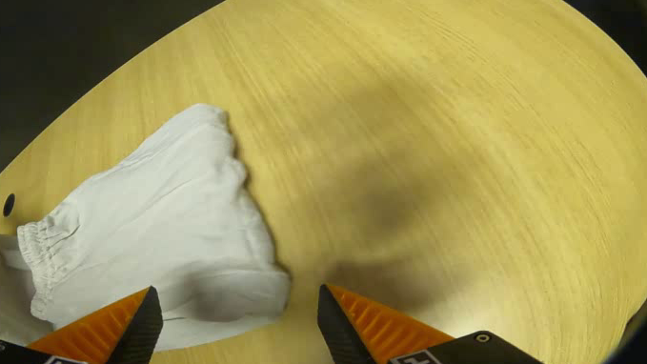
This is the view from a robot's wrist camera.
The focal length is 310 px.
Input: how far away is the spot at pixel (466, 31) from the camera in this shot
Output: 10.9in
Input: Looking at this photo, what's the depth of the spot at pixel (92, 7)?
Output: 10.6in
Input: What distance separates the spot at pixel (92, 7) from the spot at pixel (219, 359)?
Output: 20.5in
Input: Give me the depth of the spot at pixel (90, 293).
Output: 7.4in
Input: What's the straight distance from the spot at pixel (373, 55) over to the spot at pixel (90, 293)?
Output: 14.7in
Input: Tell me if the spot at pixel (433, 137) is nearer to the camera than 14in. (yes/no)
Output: Yes
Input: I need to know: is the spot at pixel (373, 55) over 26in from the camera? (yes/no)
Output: No
